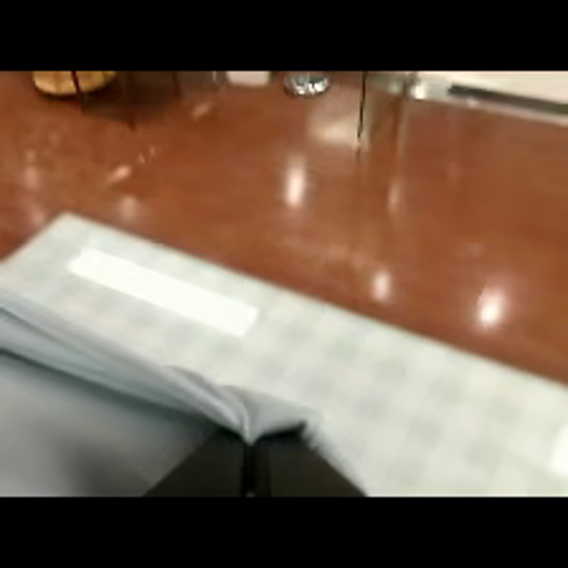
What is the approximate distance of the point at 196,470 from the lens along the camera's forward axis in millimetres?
144

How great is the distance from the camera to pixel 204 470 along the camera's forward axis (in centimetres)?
14.4

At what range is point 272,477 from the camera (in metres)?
0.148

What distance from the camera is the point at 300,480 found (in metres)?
0.139

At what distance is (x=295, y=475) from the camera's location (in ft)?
0.468
